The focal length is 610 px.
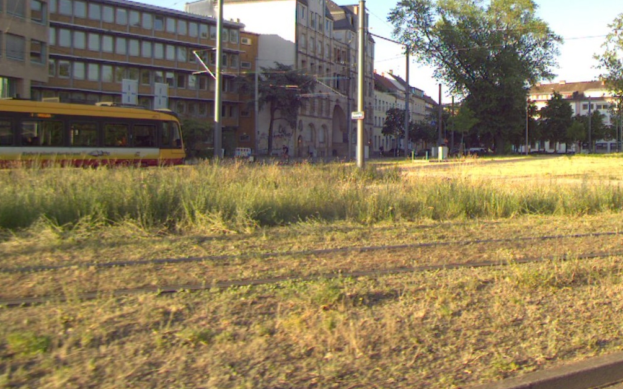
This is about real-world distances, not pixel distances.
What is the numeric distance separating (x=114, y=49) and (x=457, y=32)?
39811 mm

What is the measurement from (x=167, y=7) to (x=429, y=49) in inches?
1199

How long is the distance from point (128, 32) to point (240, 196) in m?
61.3

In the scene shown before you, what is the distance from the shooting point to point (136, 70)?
2717 inches

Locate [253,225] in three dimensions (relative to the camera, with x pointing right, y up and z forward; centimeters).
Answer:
(-90, -44, 978)

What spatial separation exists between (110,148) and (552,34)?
6002 centimetres

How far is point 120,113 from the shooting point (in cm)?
3300

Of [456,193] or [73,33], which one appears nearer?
[456,193]

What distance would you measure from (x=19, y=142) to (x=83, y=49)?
39.0 metres

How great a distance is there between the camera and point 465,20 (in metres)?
71.5

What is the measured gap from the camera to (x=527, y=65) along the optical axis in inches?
2975

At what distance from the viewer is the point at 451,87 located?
7195 cm

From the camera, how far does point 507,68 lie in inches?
2705

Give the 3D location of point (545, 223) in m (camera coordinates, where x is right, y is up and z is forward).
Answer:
(4.04, -0.49, 10.31)

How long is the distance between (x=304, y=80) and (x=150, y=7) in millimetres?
19671

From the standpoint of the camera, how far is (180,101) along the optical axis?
73576 mm

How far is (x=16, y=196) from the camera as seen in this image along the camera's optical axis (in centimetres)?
937

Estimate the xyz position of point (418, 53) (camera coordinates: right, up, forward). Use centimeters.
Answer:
(1276, 1605, 7033)

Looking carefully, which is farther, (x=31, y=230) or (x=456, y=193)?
(x=456, y=193)

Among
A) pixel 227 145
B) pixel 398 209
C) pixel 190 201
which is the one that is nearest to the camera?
pixel 190 201

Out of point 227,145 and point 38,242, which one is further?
point 227,145

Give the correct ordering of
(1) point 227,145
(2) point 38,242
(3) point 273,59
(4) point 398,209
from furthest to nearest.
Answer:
(3) point 273,59
(1) point 227,145
(4) point 398,209
(2) point 38,242

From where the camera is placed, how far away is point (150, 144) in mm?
34484
